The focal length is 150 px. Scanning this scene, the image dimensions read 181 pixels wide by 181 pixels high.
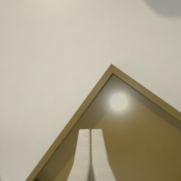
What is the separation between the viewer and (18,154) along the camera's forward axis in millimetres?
189

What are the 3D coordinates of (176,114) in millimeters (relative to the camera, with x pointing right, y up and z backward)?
(77, -21, -137)

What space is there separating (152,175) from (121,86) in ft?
0.32

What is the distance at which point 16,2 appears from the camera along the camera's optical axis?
0.19 meters

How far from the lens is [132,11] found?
163 mm

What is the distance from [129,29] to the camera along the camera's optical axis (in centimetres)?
16.3

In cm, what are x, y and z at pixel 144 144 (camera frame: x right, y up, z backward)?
(5.6, -5.6, -15.8)

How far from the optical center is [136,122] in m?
0.16

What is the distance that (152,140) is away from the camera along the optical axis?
156mm

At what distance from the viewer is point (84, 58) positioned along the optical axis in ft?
0.57

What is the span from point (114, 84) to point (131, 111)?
0.03m

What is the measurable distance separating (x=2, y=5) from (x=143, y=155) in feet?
0.81

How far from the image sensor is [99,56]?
169 millimetres

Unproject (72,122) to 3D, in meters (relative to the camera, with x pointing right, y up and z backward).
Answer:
(-0.018, -0.033, -0.155)

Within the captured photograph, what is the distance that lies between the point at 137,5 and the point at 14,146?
8.61 inches

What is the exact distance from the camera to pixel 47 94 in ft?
0.59

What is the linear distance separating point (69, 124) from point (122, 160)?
0.07 m
